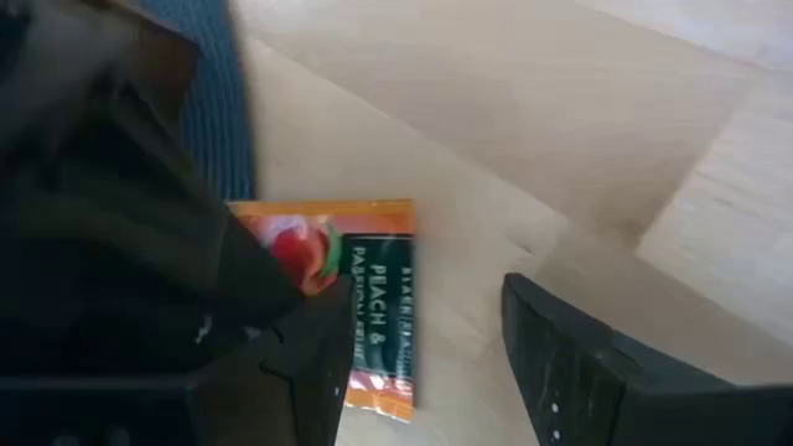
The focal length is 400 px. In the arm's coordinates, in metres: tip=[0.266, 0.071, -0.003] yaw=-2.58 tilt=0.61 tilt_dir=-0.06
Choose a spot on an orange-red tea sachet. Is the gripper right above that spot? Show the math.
Orange-red tea sachet: pixel (373, 311)
Spot straight below the gripper: (443, 287)
Gap right in the picture ~ -0.021 m
Gap up in the picture ~ -0.009 m
Picture right, in the arm's axes = (cos(yaw), sin(yaw)) = (cos(-2.58), sin(-2.58)) = (-0.846, -0.533)
Picture up, in the arm's axes = (-sin(yaw), cos(yaw)) = (0.533, -0.846)
Move = gap right * picture right + gap up * picture up = -0.021 * (-0.846, -0.533) + (-0.009) * (0.533, -0.846) = (0.013, 0.019) m
Target = tip + move = (0.266, 0.071) + (0.013, 0.019) = (0.279, 0.090) m
Length of the move = sqrt(0.013**2 + 0.019**2) = 0.023 m
Lined up (within 0.02 m)? 0.023 >= 0.02, so no
